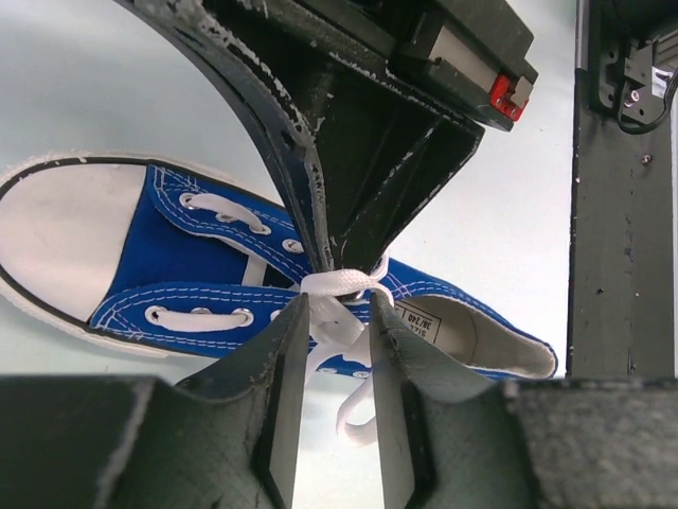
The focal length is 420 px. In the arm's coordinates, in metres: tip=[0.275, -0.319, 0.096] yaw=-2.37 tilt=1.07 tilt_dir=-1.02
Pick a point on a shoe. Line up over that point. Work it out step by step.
Shoe: at (142, 255)
Where the gripper would land: (282, 312)
Gap right in the picture ≈ -0.068 m
Gap up in the picture ≈ 0.022 m
Picture right, in the arm's axes = (cos(yaw), sin(yaw)) = (cos(-2.37), sin(-2.37)) = (-0.717, -0.697)
Picture up, in the arm's axes = (-sin(yaw), cos(yaw)) = (0.697, -0.717)
Move = gap right * picture right + gap up * picture up = -0.068 * (-0.717, -0.697) + 0.022 * (0.697, -0.717) = (0.064, 0.032) m
Target = tip + move = (0.275, -0.319) + (0.064, 0.032) = (0.339, -0.287) m
Length of the move = sqrt(0.064^2 + 0.032^2) = 0.072 m
Lined up before moving (within 0.02 m)? 0.072 >= 0.02, so no
